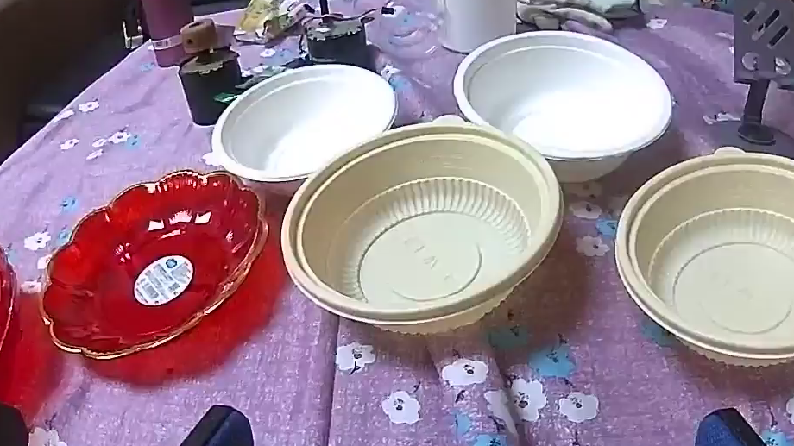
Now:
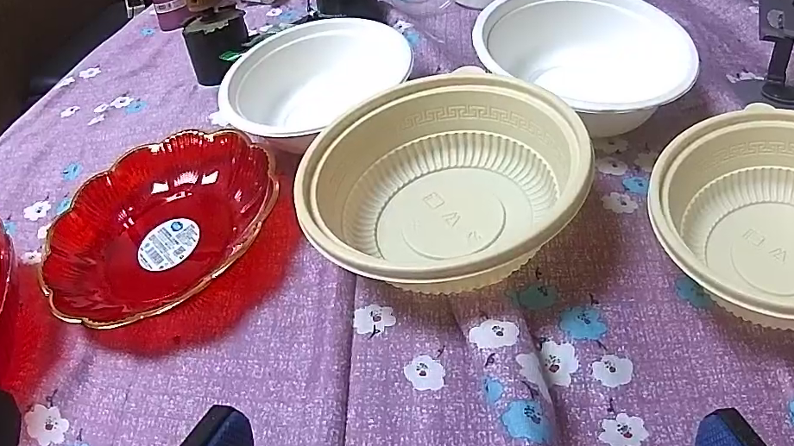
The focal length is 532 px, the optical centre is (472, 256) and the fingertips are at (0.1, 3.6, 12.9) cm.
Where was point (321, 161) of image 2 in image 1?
[307, 207]
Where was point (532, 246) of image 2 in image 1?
[505, 288]
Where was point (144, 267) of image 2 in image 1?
[140, 301]
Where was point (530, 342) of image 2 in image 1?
[499, 380]
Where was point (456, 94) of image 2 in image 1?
[436, 142]
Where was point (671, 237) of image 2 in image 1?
[635, 281]
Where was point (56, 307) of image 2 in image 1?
[56, 336]
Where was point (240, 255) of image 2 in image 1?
[230, 294]
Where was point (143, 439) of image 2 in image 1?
out of view
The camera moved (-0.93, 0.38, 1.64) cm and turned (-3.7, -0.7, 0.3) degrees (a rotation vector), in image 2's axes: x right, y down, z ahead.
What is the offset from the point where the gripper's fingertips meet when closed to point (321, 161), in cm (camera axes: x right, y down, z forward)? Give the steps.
Match in image 1: (307, 207)
Lens distortion: too large to triangulate
Depth by eye ≈ 27.2 cm
Right of the camera ≈ -8.1 cm
Down from the camera ≈ -5.0 cm
From the fingertips = (right, down, depth) - fingertips = (-8.1, -5.0, 27.2) - (0.1, 3.6, 12.9) = (-8.2, -8.6, 14.3) cm
Between the fingers? no
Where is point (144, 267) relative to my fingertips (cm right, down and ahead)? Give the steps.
Match in image 1: (140, 301)
Lens distortion: too large to triangulate
Depth by eye ≈ 27.7 cm
Right of the camera ≈ -19.8 cm
Down from the camera ≈ 0.7 cm
From the fingertips = (right, down, depth) - fingertips = (-19.8, 0.7, 27.7) - (0.1, 3.6, 12.9) = (-19.9, -2.9, 14.8) cm
Between the fingers? no
